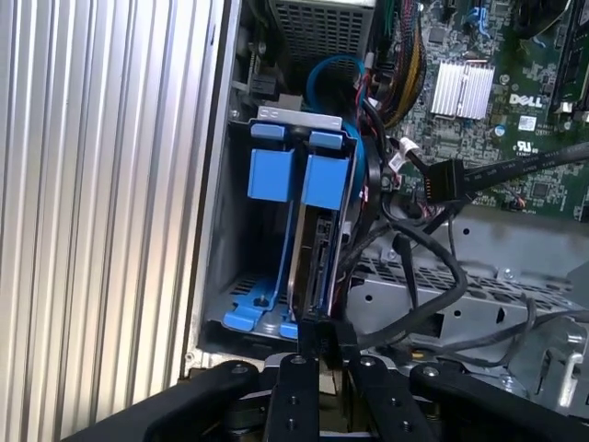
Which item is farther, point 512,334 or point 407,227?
point 407,227

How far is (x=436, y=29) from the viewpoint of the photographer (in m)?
0.299

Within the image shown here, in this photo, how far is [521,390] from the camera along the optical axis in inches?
8.64

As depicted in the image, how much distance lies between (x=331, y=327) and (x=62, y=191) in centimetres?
34.4

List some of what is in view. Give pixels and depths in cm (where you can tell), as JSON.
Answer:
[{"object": "disk", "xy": [317, 244], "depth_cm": 19.8}, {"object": "black wire", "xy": [459, 278]}]

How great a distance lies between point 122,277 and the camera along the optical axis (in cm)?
37.1

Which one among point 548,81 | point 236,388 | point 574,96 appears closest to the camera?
point 236,388

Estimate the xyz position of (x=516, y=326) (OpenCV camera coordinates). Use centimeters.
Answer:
(13.9, 6.4, 22.6)

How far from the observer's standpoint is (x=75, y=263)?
1.225 feet

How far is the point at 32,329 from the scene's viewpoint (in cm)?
38.8

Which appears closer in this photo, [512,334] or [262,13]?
[262,13]

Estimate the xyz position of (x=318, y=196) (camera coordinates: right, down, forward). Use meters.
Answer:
(0.012, -0.015, 0.190)

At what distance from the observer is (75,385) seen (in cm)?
38.9

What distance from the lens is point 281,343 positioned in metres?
0.200

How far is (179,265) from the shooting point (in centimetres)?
36.7

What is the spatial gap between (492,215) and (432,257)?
0.067 m

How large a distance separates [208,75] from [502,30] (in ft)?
0.845

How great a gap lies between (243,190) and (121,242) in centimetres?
19.6
